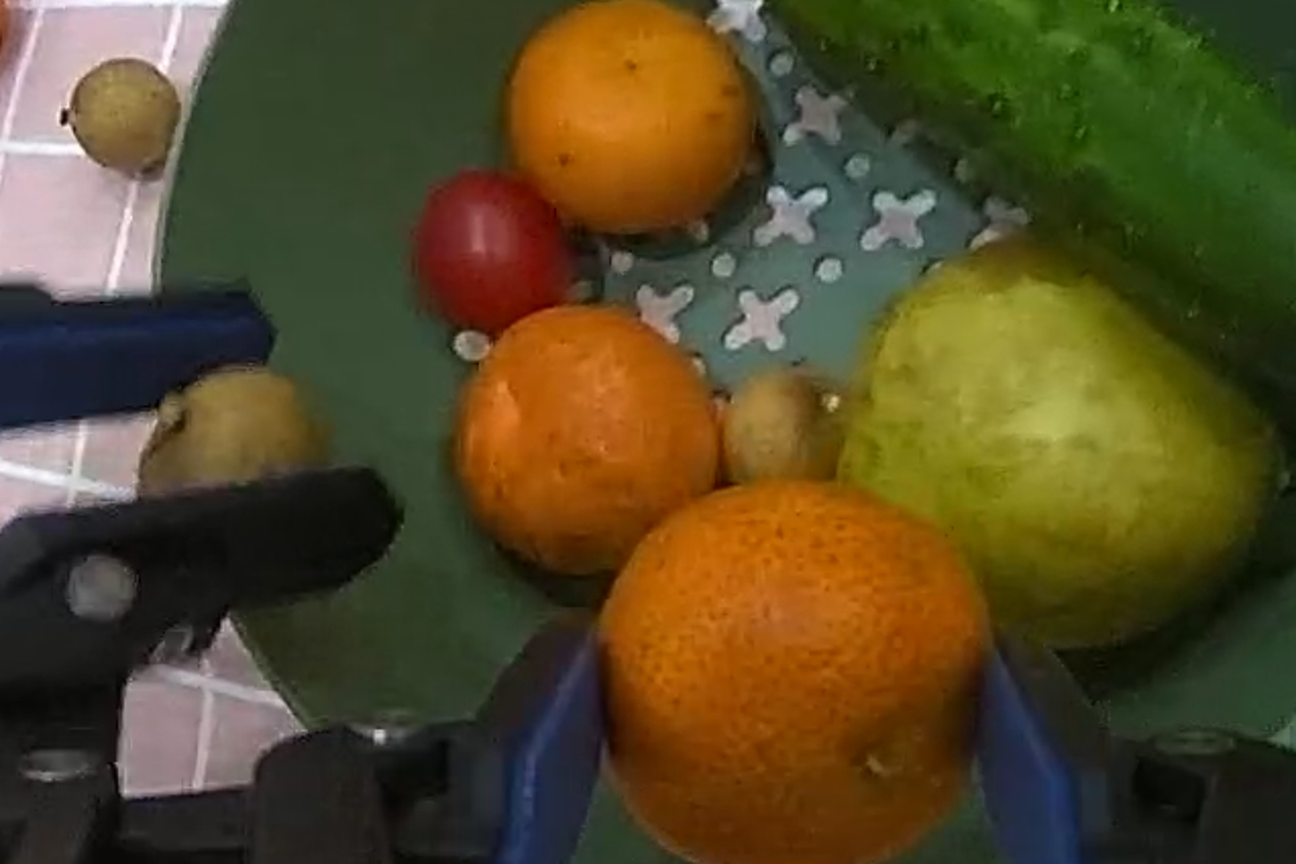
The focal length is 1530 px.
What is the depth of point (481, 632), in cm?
24.1
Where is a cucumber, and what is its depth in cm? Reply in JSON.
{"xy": [1103, 141], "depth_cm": 19.6}
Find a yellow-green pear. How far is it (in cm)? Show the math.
Position in the image: (1054, 445)
Edges: (899, 299), (1214, 597)
Span in the image = sqrt((1214 - 899)**2 + (597 - 299)**2) = 434 px
Physical span ~ 6.3 cm
Depth = focal length * physical span / span in the image = 1530 * 6.3 / 434 = 22.2 cm
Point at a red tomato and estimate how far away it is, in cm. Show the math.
Position in the image: (492, 247)
Edges: (418, 283), (558, 216)
Span in the image = sqrt((558 - 418)**2 + (283 - 216)**2) = 155 px
Physical span ~ 2.8 cm
Depth = focal length * physical span / span in the image = 1530 * 2.8 / 155 = 27.6 cm
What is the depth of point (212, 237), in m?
0.229
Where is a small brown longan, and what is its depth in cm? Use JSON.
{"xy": [783, 422], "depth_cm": 25.1}
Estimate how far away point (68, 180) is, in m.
0.323
